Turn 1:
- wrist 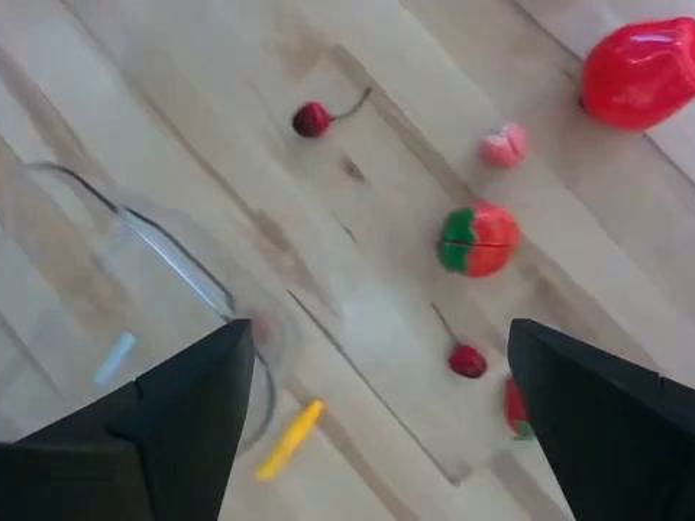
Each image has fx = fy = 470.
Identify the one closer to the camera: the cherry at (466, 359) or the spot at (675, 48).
the spot at (675, 48)
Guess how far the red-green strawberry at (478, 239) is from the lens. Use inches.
10.1in
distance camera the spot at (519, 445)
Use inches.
11.7in
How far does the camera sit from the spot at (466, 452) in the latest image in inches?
11.9in
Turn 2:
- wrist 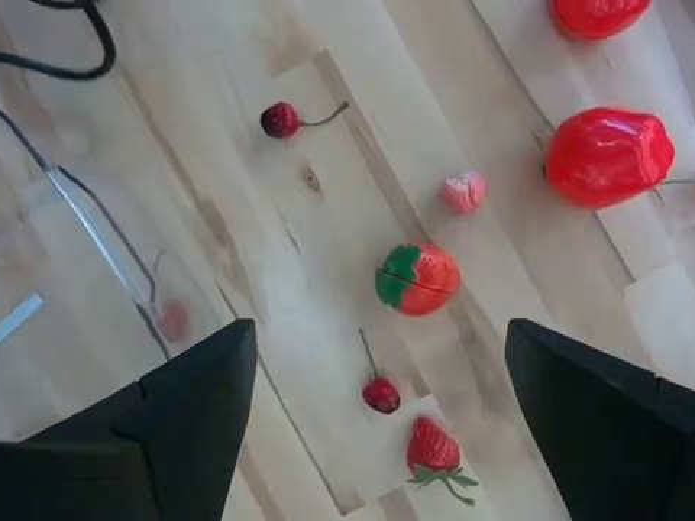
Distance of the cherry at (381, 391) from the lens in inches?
11.2in
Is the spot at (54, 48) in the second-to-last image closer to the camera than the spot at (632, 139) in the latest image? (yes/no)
no
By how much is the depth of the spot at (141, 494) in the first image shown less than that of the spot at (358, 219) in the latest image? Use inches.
9.5in
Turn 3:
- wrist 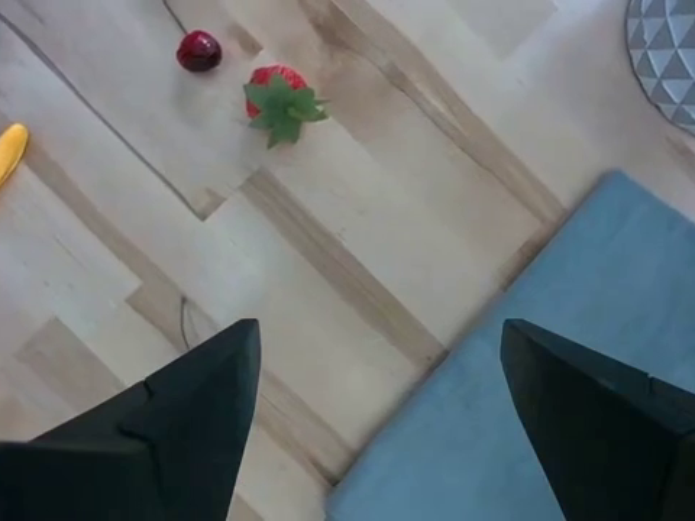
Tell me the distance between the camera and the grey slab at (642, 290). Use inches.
9.6in
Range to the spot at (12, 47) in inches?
9.5in
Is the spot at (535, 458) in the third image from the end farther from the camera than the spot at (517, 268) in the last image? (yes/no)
yes
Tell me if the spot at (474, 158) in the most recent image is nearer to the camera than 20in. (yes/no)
yes
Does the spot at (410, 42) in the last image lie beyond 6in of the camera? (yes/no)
yes
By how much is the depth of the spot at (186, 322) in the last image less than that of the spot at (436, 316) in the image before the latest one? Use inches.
2.0in
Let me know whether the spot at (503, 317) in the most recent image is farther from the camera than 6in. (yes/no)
yes
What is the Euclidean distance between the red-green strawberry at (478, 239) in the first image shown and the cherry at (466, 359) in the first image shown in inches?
3.0in
